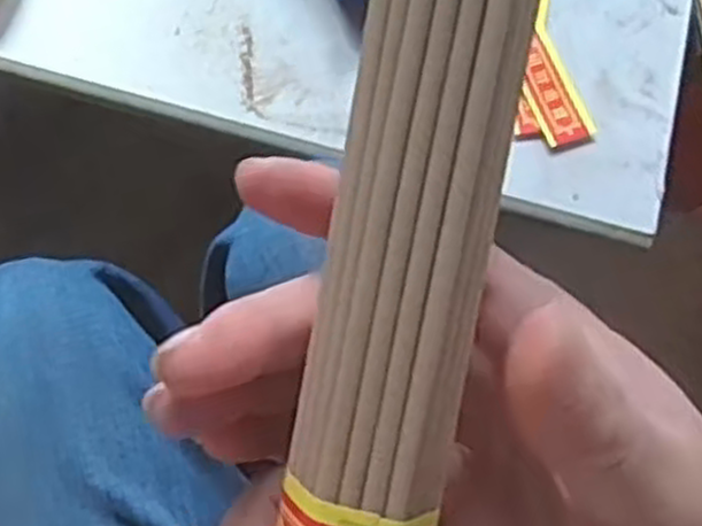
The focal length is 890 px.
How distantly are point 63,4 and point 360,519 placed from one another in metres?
0.361

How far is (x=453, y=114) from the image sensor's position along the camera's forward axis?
0.175 metres

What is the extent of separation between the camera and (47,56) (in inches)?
17.41

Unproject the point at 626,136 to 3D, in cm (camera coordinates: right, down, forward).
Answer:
(13.7, -6.5, 45.5)

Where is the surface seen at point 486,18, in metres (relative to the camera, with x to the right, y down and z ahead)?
(0.027, -0.049, 0.174)

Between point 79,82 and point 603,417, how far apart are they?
0.355 metres

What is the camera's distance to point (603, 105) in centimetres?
45.6

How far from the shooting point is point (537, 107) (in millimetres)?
451

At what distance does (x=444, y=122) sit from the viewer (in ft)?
0.576

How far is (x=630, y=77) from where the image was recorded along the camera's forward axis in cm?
46.1

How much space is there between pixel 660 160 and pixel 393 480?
31.7 cm

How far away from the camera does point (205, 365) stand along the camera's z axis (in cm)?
18.3

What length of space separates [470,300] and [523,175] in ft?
0.910

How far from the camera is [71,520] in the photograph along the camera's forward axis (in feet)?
1.258

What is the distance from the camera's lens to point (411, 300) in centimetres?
17.9

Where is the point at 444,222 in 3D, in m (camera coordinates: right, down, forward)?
(0.018, -0.009, 0.178)
